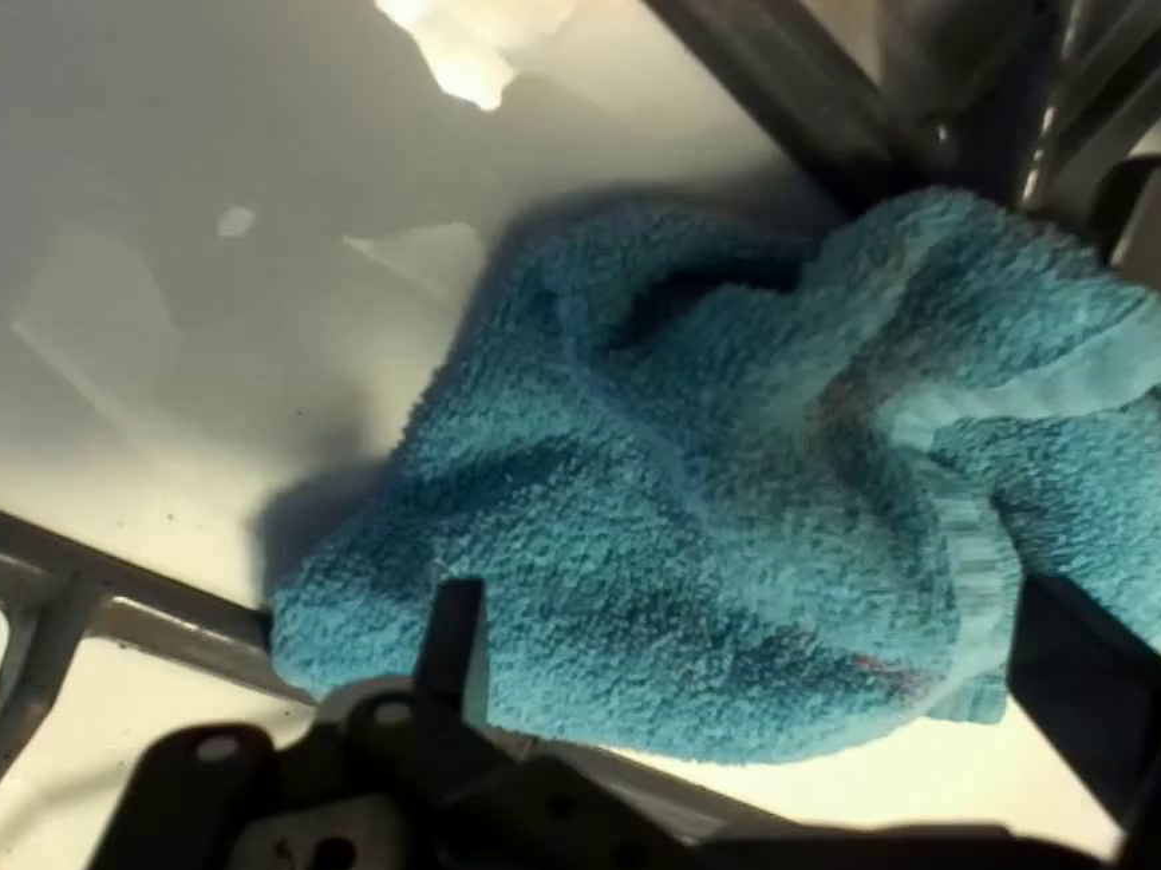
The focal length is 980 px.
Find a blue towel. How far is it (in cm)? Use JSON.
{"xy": [699, 442], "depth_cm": 16.5}
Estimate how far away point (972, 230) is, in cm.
16.8
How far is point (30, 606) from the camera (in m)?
0.18
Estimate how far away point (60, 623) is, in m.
0.18
